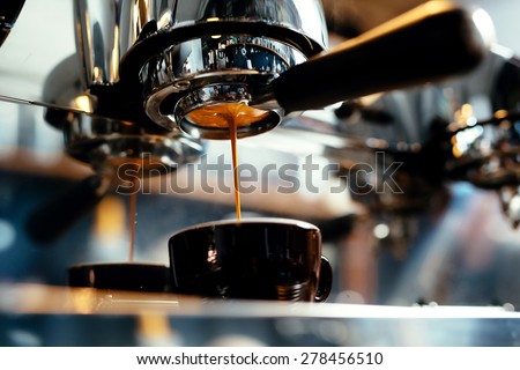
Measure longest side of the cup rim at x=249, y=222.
0.084m
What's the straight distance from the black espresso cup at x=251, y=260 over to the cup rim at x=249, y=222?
0.022m
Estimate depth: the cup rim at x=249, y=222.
0.524m
